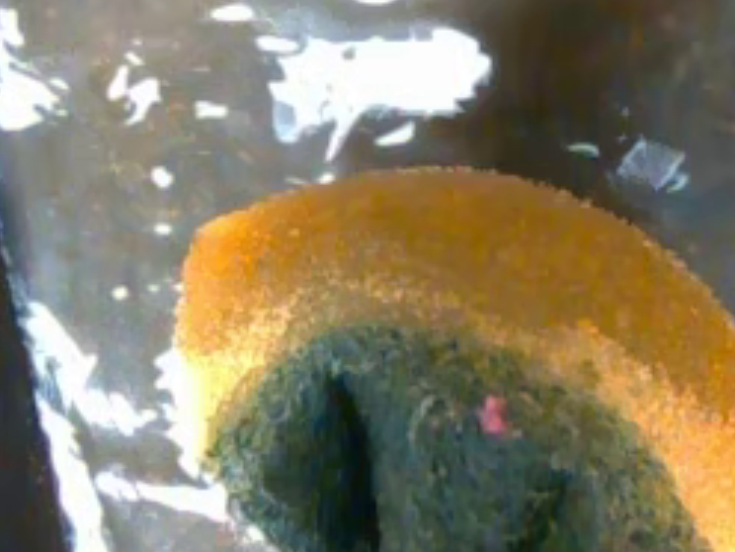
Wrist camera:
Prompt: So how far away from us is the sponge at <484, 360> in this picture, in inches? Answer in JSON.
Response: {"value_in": 2.9}

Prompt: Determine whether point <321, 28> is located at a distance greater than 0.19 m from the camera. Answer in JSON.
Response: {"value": false}

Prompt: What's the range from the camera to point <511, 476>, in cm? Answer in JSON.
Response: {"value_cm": 7.4}

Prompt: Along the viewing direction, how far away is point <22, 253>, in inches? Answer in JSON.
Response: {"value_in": 6.5}

